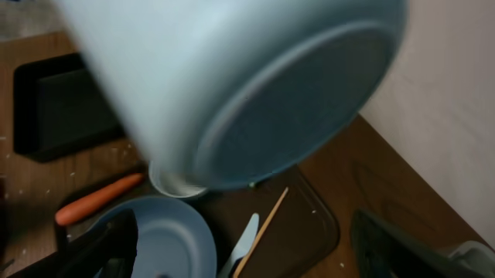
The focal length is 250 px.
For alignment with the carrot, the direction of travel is left.
